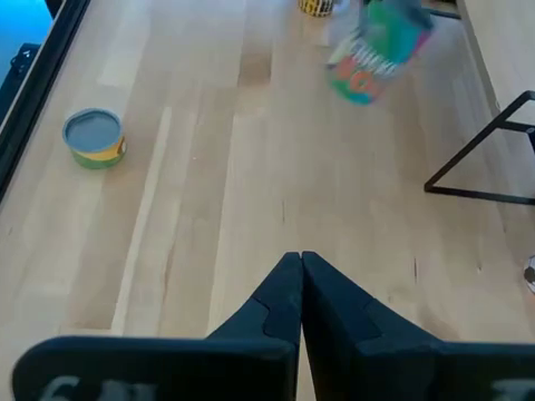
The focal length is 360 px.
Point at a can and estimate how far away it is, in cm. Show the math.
Pixel: (94, 137)
Opposite edges: (87, 110), (100, 167)
Size in the image = √((100 - 87)² + (167 - 110)²) = 58 px
Physical size ≈ 7.1 cm
Distance = focal length × physical size / size in the image = 360 × 7.1 / 58 = 44.1 cm
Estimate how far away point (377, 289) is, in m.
0.416
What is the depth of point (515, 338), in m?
0.415
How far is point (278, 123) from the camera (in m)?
0.504
